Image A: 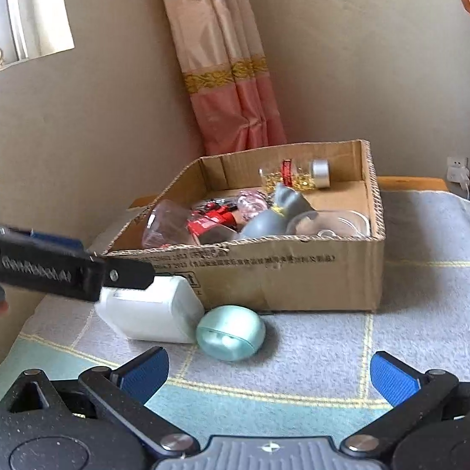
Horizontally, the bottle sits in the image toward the left.
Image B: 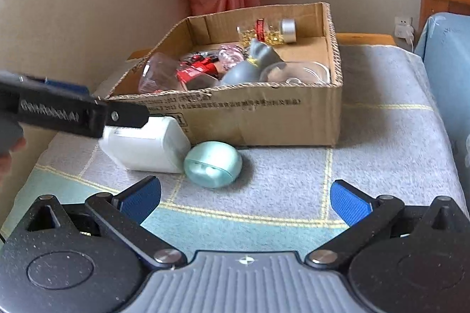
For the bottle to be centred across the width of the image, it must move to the right.
